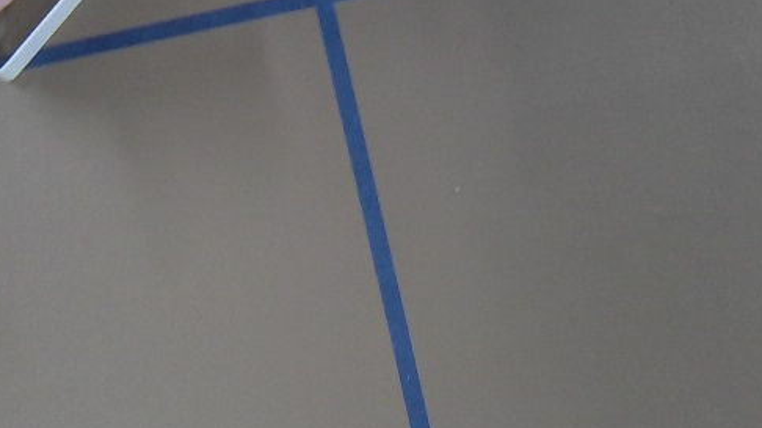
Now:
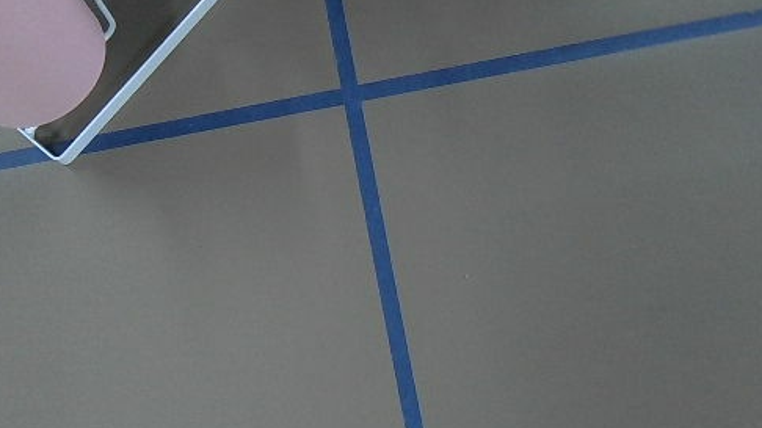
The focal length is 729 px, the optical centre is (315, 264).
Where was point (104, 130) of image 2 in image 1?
[50, 42]
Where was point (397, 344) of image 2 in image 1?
[381, 268]
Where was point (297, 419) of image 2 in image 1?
[273, 354]
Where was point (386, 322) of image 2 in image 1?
[368, 244]
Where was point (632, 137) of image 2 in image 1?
[633, 34]
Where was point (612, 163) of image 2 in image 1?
[611, 63]
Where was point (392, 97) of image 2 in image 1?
out of view
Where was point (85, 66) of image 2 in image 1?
out of view
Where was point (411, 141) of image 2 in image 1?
[390, 45]
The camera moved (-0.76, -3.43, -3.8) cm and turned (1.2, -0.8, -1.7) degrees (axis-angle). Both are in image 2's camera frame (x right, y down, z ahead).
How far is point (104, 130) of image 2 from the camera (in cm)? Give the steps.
Match in image 1: (50, 42)
Lens distortion: small
Corrected for the turn = (50, 42) rotated by (-1.2, 0.8, 1.7) degrees = (69, 52)
Shift in y = 52 − 130 = -78 px
Pixels from centre = 52 − 264 = -212 px
Depth = (focal length × move down − pixels from centre × move ahead) / shift = (729 × (-3.43) − (-212) × (-3.8)) / (-78) = (-2500.47 − 805.6) / (-78) = -3306.07 / (-78) = 42.4 cm
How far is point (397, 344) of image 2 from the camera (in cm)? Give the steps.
Match in image 1: (381, 268)
Lens distortion: small
Corrected for the turn = (381, 268) rotated by (-1.2, 0.8, 1.7) degrees = (391, 285)
Shift in y = 285 − 344 = -59 px
Pixels from centre = 285 − 264 = 21 px
Depth = (focal length × move down − pixels from centre × move ahead) / shift = (729 × (-3.43) − 21 × (-3.8)) / (-59) = (-2500.47 − (-79.8)) / (-59) = -2420.67 / (-59) = 41.0 cm
